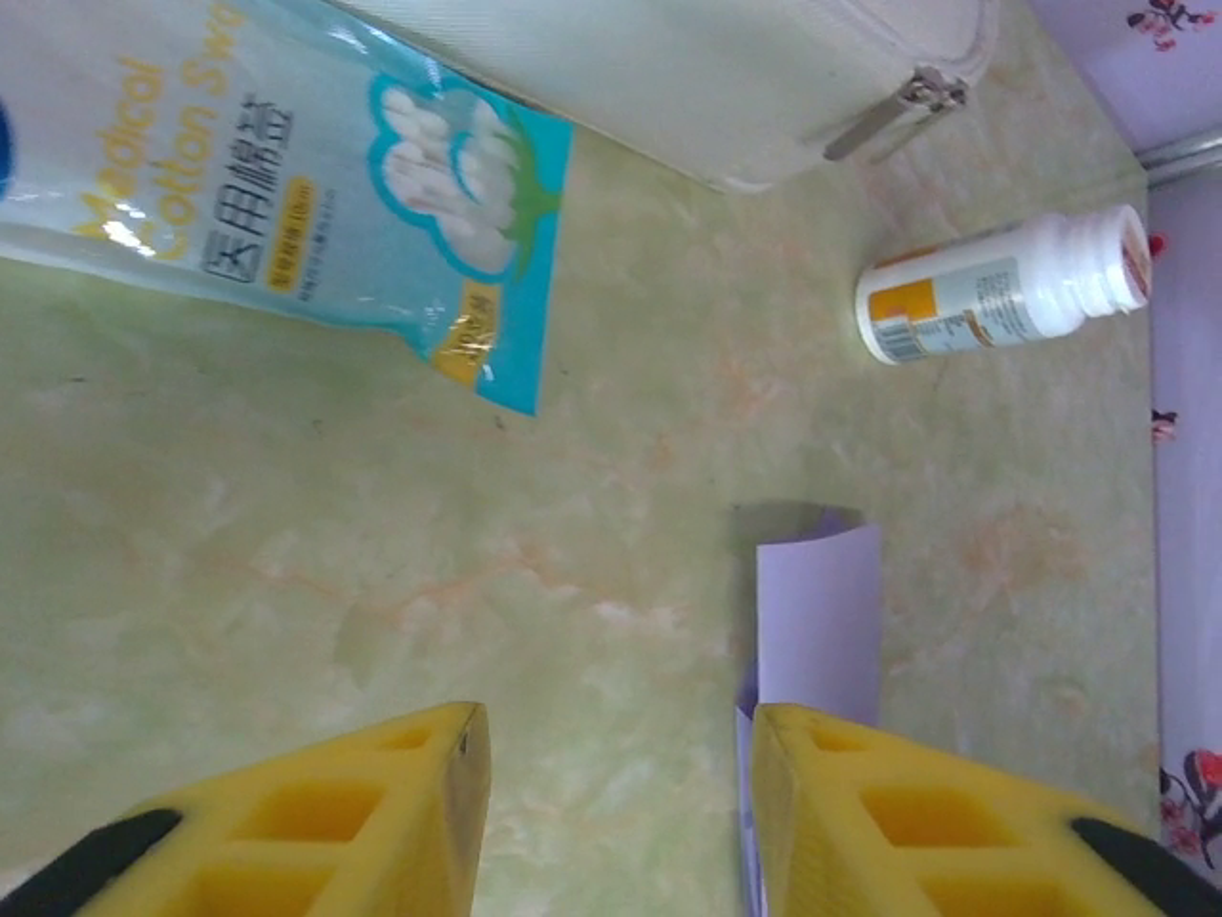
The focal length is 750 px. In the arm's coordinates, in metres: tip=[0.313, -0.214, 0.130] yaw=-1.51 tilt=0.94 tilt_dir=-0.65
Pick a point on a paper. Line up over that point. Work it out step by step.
Paper: pixel (816, 583)
Going straight down, the gripper lands at: (305, 631)
Gap right in the picture ≈ 0.185 m
Gap up in the picture ≈ 0.011 m
Picture right, in the arm's axes = (cos(yaw), sin(yaw)) = (cos(-1.51), sin(-1.51)) = (0.061, -0.998)
Picture up, in the arm's axes = (-sin(yaw), cos(yaw)) = (0.998, 0.061)
Move = gap right × picture right + gap up × picture up = 0.185 × (0.061, -0.998) + 0.011 × (0.998, 0.061) = (0.022, -0.184) m
Target = tip + move = (0.313, -0.214) + (0.022, -0.184) = (0.335, -0.398) m
Distance to move = √(0.022² + (-0.184)²) = 0.185 m
Lined up before moving (within 0.02 m)? 0.185 ≥ 0.02, so no
